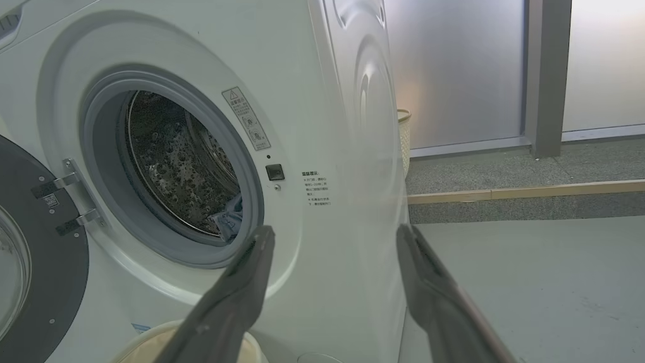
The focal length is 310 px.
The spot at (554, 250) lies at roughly 85.3 cm from the camera.
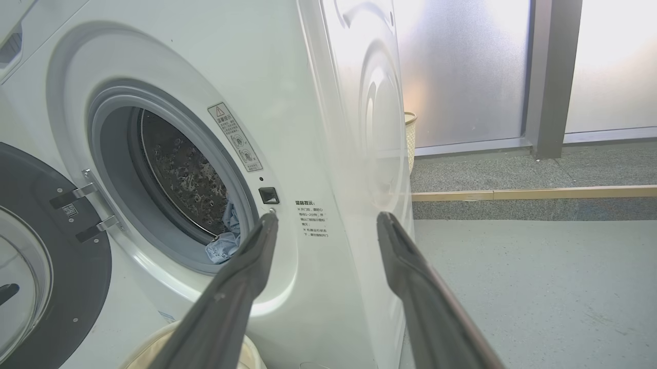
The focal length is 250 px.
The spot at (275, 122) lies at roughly 24.3 cm from the camera.
